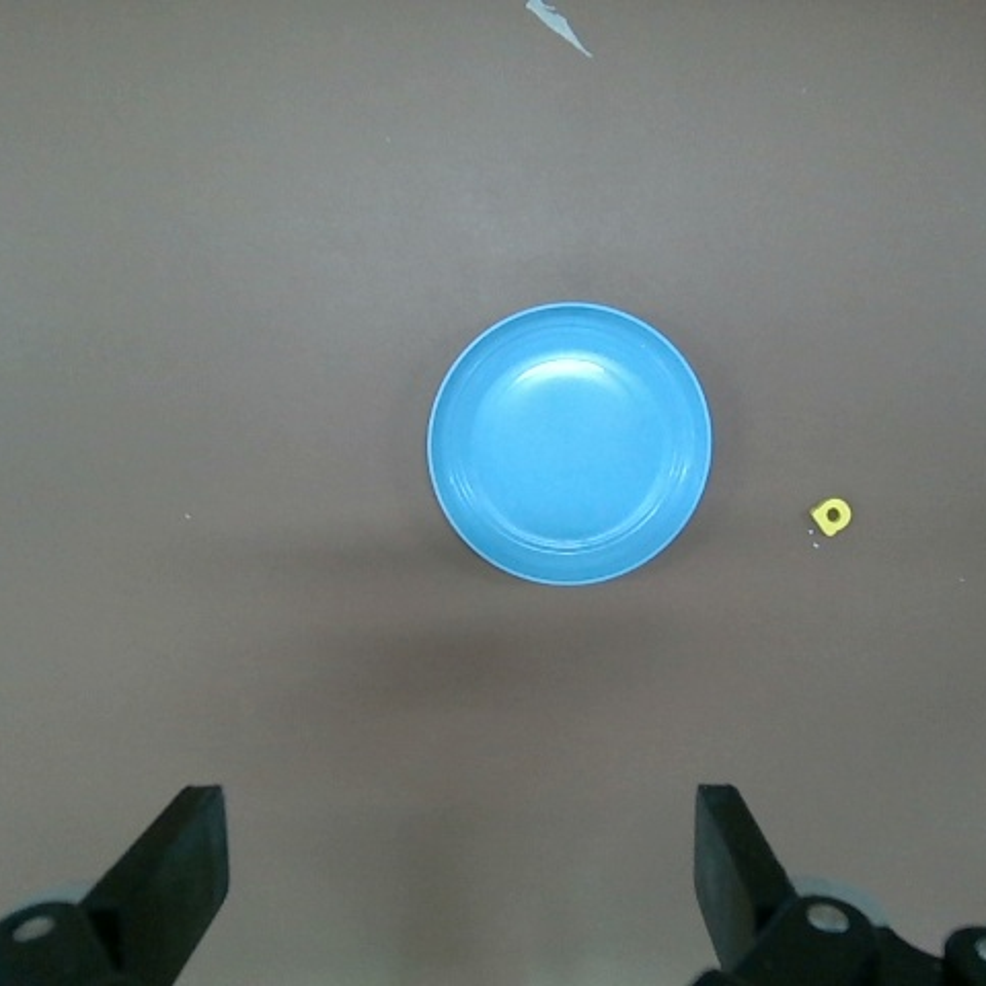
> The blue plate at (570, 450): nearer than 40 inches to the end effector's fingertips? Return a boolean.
True
